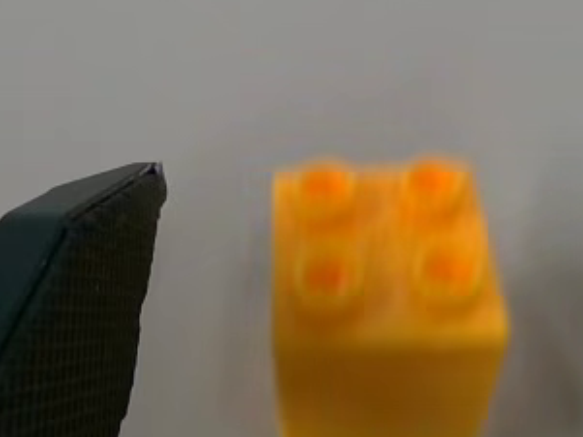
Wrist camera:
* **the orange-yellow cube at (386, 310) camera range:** 4.3 inches.
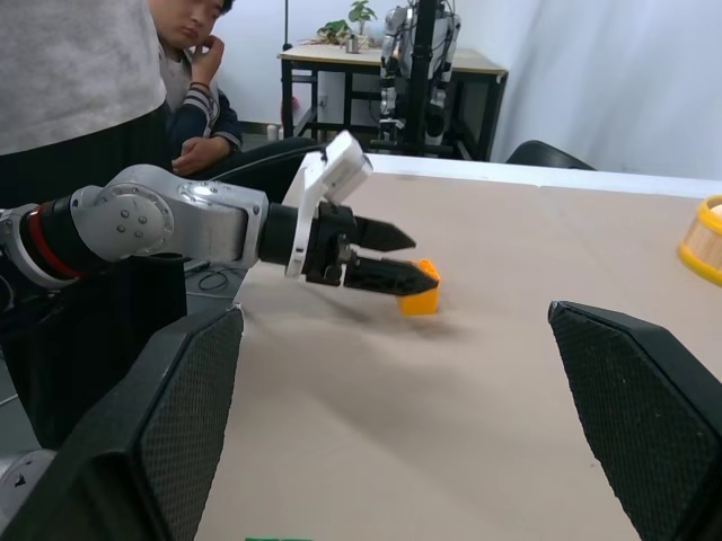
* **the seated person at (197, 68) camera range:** 46.8 inches.
